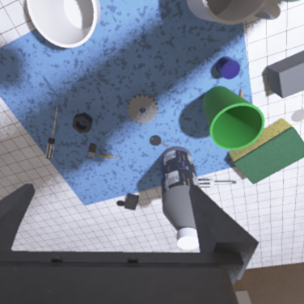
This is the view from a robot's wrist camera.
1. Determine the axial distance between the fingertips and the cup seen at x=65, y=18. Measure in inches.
10 in
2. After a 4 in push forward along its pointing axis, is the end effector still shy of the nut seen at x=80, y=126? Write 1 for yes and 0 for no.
1
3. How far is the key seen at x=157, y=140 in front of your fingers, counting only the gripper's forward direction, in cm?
25 cm
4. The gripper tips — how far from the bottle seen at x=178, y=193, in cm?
19 cm
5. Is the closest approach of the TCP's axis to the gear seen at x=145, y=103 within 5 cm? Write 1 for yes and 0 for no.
1
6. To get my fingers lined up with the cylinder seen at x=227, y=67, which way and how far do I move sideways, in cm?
Right 14 cm
